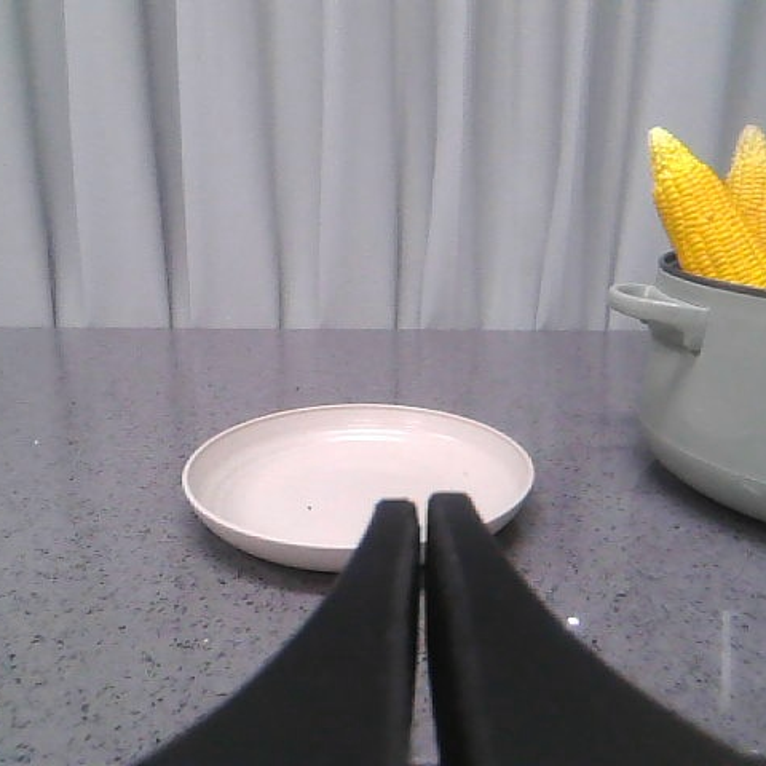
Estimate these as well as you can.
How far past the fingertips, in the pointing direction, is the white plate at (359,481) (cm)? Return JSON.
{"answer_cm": 30.9}
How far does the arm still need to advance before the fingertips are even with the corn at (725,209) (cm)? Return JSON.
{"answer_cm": 36.5}
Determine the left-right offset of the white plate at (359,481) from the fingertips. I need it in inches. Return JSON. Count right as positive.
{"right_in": -1.3}
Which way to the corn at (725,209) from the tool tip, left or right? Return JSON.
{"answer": "right"}
